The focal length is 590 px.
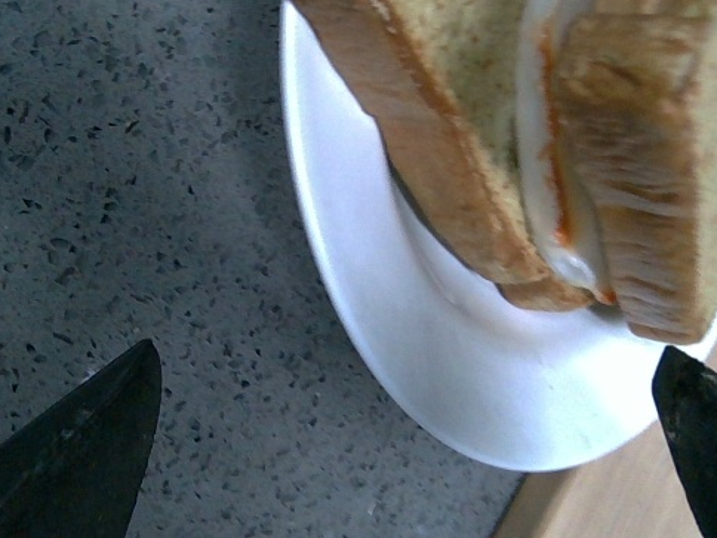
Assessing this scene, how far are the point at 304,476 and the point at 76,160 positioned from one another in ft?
0.302

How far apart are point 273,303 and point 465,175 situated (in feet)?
0.174

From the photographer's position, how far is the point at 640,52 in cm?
7.6

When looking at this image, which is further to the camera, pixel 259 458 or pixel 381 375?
pixel 259 458

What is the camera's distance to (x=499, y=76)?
12.3 cm

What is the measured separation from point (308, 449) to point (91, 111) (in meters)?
0.094

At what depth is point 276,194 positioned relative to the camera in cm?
13.6

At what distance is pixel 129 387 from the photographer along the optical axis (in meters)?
0.089

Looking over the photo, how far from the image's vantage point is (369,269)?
12.3cm

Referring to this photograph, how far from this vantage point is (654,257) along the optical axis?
0.398 feet

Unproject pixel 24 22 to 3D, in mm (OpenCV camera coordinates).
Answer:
(-60, -44, 103)

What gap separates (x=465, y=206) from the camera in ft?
0.437

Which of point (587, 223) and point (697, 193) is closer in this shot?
point (697, 193)

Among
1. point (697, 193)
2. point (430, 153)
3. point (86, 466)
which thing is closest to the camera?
point (86, 466)

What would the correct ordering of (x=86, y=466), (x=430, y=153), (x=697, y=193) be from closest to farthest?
1. (x=86, y=466)
2. (x=697, y=193)
3. (x=430, y=153)

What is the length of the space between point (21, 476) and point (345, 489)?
103mm

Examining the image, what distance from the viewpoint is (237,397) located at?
0.451 feet

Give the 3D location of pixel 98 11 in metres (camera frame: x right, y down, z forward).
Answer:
(-0.049, -0.048, 0.109)

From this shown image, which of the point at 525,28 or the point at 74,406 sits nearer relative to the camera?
the point at 74,406

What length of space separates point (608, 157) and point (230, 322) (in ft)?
0.279

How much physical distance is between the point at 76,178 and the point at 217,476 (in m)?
0.073

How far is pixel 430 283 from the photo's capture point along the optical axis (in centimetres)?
14.7

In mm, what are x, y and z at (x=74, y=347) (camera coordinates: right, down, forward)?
(-56, 15, 115)
